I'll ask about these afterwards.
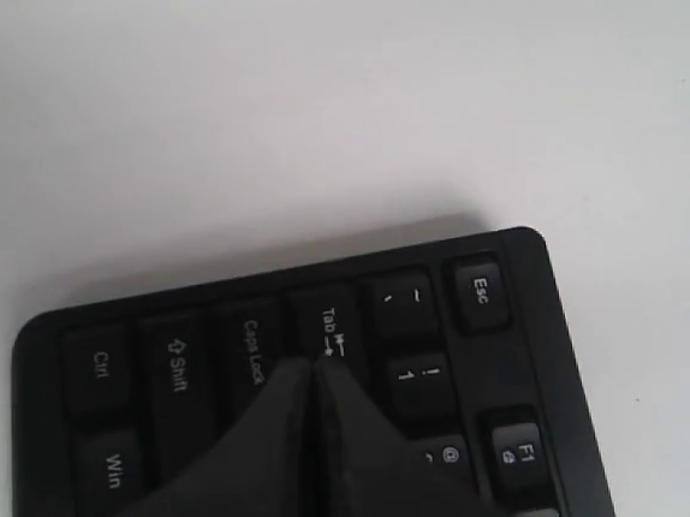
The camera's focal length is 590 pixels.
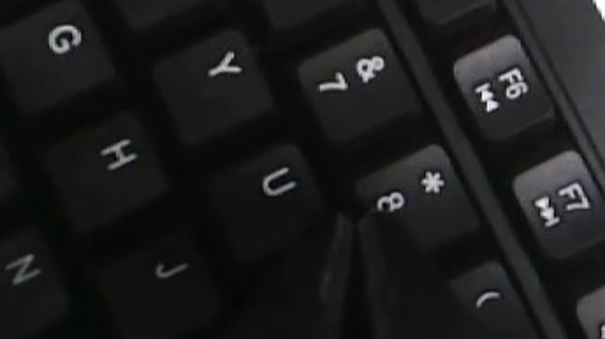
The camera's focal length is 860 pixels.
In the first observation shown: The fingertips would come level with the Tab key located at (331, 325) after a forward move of 1.3 inches.
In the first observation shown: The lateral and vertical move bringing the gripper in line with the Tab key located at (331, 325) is 0.2 inches right and 0.3 inches up.
